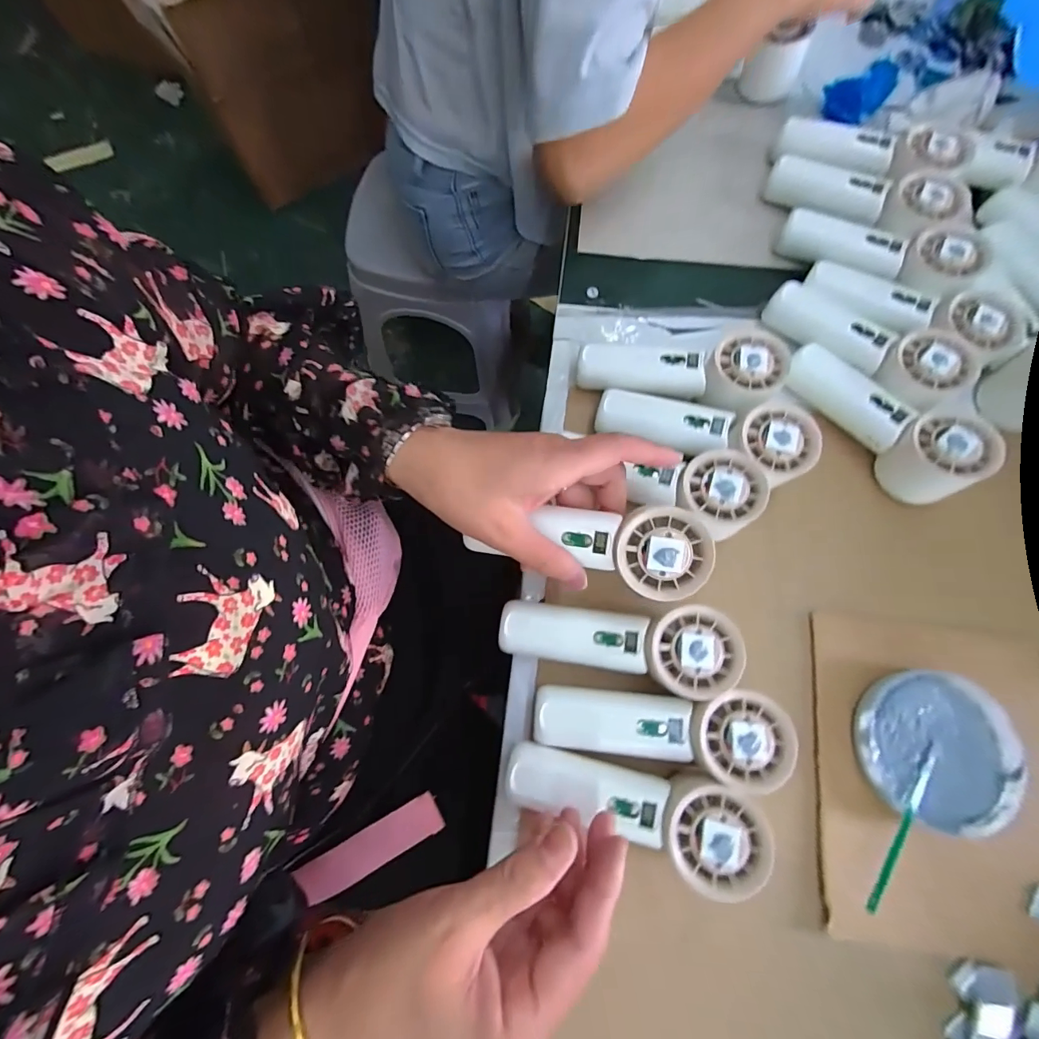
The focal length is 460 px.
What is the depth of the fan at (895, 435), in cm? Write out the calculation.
Opposite edges: (788, 373), (1002, 467)
Actual size ≈ 18.2 cm
Size in pixels = √((1002 - 788)² + (467 - 373)²) = 234 px
Depth = focal length × actual size / size in pixels = 460 × 18.2 / 234 = 35.8 cm
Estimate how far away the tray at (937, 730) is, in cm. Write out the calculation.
Opposite edges: (854, 754), (1026, 754)
Actual size ≈ 11.8 cm
Size in pixels = 1026 - 854 = 172 px
Depth = focal length × actual size / size in pixels = 460 × 11.8 / 172 = 31.6 cm
